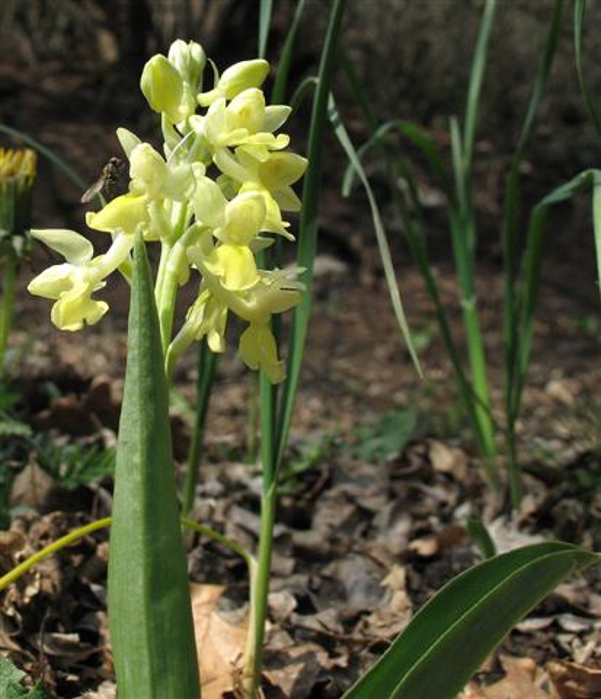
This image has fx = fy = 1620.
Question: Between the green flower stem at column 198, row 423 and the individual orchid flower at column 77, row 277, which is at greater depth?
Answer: The green flower stem.

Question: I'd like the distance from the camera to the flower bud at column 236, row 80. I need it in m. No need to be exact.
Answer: About 0.30 metres.

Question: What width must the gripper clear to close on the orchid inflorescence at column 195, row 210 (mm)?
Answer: About 47 millimetres.

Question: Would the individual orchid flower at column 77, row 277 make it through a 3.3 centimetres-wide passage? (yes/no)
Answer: Yes.

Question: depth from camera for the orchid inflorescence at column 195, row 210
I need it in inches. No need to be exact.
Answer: About 11 inches.

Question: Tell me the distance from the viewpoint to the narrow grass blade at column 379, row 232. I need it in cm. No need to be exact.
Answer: About 34 centimetres.

